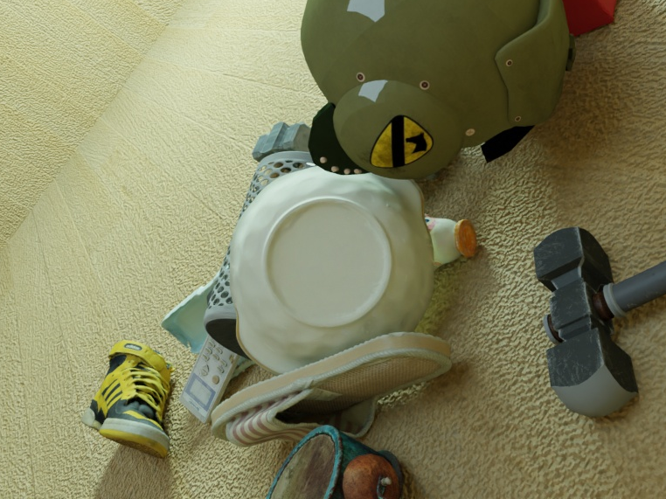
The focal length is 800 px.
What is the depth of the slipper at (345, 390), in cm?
70.2
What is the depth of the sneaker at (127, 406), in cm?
101.6
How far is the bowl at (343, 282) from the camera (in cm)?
70.4
